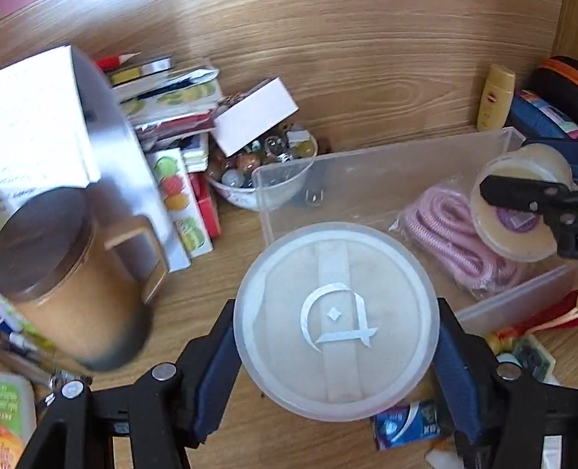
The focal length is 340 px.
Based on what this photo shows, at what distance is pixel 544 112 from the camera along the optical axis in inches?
12.24

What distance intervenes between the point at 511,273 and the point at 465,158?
122 millimetres

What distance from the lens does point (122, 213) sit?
0.228 m

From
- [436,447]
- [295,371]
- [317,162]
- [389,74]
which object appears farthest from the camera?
[389,74]

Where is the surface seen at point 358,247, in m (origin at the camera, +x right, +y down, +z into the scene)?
(0.022, 0.004, 0.107)

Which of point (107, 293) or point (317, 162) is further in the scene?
point (317, 162)

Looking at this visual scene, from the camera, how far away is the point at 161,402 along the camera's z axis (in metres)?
0.069

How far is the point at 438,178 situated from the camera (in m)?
0.293

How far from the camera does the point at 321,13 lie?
0.904ft

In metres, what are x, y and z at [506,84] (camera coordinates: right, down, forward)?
(0.264, -0.187, 0.322)

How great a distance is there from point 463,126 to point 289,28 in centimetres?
28.7

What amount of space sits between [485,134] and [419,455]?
0.905 ft

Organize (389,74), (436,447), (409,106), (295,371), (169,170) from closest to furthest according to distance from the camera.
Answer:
(295,371) < (436,447) < (169,170) < (389,74) < (409,106)

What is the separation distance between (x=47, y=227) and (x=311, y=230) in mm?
170

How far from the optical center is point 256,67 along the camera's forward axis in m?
0.302

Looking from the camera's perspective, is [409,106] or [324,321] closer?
[324,321]

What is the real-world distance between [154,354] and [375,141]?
0.337m

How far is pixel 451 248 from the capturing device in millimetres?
245

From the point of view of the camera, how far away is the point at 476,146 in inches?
10.77

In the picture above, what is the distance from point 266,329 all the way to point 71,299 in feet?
0.458

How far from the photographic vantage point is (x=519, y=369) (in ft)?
0.216

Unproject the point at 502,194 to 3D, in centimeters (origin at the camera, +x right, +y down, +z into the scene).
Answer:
(11.6, -2.1, 15.7)

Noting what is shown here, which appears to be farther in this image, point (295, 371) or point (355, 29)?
point (355, 29)
